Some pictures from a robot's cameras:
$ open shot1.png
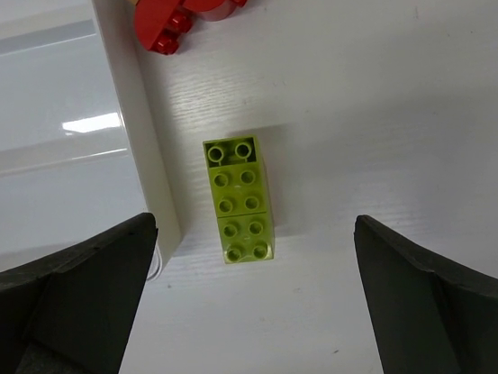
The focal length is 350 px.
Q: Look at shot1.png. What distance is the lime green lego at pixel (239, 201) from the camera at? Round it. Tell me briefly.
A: 21 cm, roughly.
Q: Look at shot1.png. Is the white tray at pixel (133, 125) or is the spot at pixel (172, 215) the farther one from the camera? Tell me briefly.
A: The spot at pixel (172, 215) is further.
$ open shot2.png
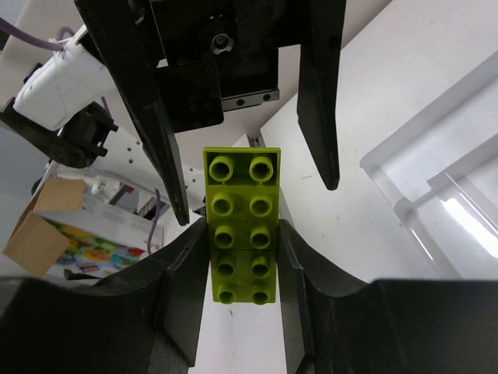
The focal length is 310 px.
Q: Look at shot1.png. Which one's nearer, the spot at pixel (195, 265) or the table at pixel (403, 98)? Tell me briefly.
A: The table at pixel (403, 98) is closer to the camera.
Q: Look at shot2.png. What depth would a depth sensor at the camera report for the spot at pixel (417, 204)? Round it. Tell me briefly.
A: About 42 cm.
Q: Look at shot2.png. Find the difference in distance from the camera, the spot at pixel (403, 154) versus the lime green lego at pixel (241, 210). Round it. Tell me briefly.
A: Depth difference is 34 cm.
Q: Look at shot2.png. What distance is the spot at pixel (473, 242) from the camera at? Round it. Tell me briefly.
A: That's 35 cm.
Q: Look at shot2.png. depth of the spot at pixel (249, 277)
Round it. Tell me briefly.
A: Around 14 cm.
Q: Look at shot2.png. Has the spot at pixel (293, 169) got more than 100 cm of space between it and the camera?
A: Nope.
